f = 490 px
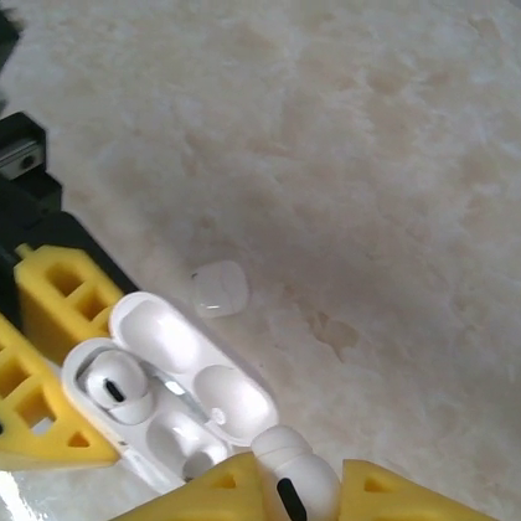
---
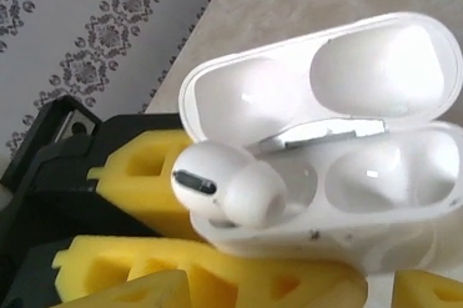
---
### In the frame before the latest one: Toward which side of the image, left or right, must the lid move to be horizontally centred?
right

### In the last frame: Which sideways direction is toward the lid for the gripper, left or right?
right

